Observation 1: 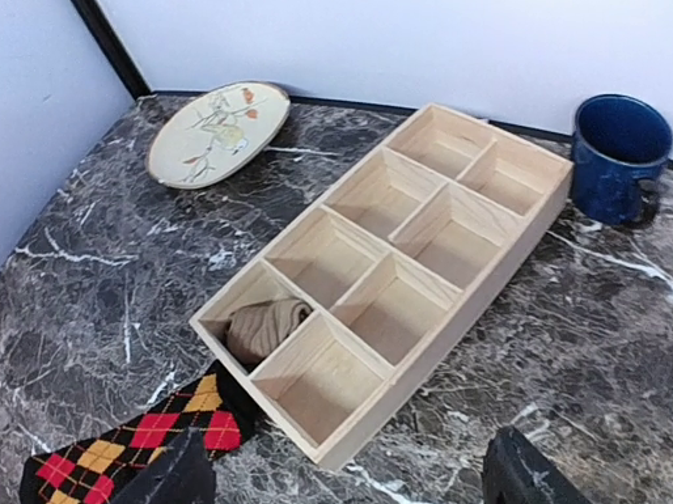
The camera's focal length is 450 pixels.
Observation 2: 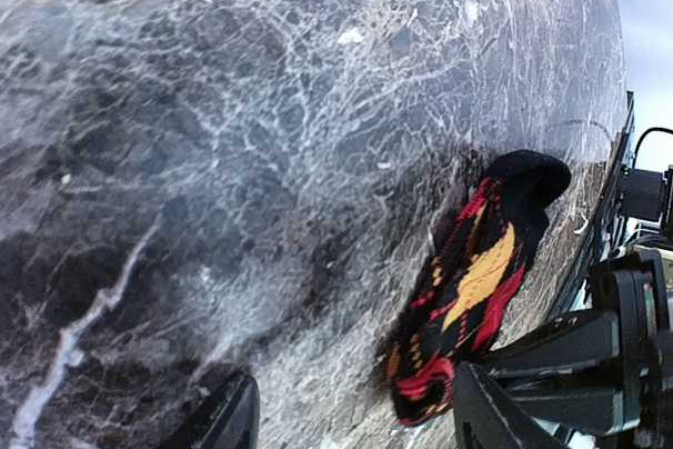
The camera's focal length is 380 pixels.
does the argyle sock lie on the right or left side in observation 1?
left
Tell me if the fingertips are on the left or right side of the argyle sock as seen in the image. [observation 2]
left
